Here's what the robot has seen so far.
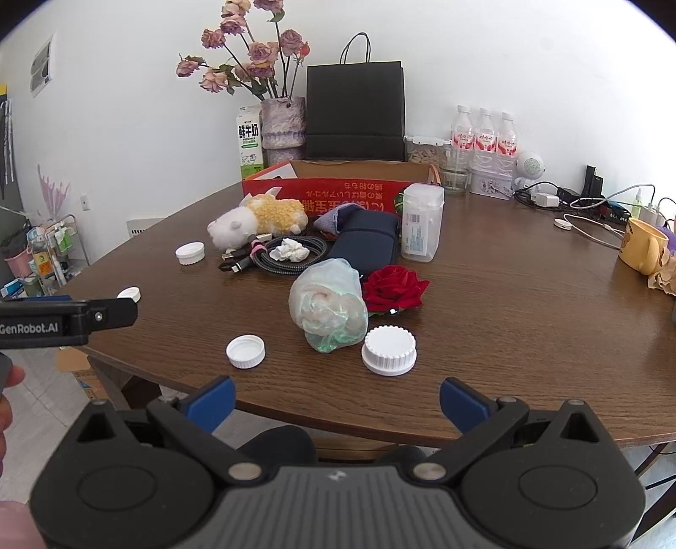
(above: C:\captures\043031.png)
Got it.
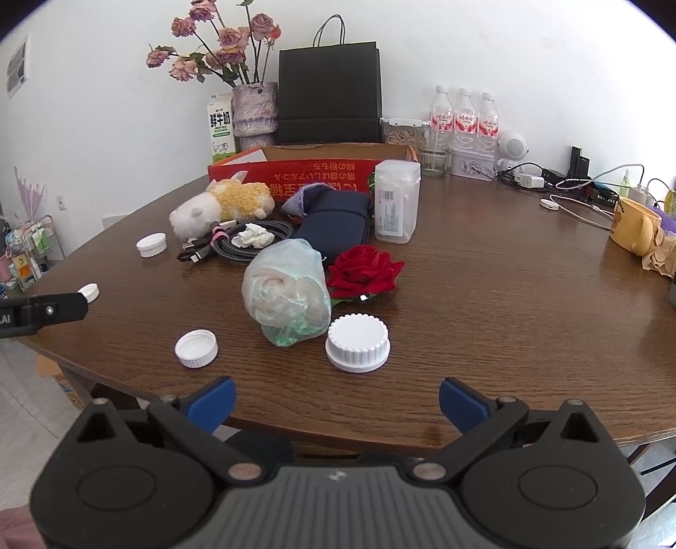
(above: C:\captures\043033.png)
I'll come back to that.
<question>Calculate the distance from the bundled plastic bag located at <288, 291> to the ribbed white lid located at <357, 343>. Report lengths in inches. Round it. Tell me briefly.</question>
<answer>Roughly 2 inches in a straight line.</answer>
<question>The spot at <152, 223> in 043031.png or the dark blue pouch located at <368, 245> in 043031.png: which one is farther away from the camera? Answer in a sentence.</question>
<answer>The more distant is the spot at <152, 223> in 043031.png.</answer>
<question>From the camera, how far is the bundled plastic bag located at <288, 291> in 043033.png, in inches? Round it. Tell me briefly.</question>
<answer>Looks like 7 inches.</answer>
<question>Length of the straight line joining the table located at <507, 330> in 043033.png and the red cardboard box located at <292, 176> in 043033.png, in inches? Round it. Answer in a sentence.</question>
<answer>The distance is about 14 inches.</answer>
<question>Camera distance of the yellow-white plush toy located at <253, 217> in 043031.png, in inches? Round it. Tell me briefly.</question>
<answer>Roughly 16 inches from the viewpoint.</answer>
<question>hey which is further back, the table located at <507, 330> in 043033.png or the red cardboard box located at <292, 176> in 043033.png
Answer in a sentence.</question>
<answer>The red cardboard box lies farther out.</answer>
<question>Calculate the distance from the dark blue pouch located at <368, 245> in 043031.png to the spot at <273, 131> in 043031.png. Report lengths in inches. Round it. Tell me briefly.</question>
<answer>Somewhere around 24 inches.</answer>
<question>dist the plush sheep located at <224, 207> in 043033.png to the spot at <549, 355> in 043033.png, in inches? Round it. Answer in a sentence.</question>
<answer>I'd say 15 inches.</answer>
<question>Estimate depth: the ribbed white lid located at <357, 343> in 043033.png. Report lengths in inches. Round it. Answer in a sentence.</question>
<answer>The ribbed white lid located at <357, 343> in 043033.png sits about 7 inches away.</answer>
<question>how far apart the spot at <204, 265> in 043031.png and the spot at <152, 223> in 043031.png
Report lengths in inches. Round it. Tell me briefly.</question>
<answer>42 inches</answer>
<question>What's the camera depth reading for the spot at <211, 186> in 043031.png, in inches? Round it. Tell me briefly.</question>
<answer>40 inches.</answer>
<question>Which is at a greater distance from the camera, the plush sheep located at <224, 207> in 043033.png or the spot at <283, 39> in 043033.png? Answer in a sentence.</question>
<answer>It's the spot at <283, 39> in 043033.png.</answer>
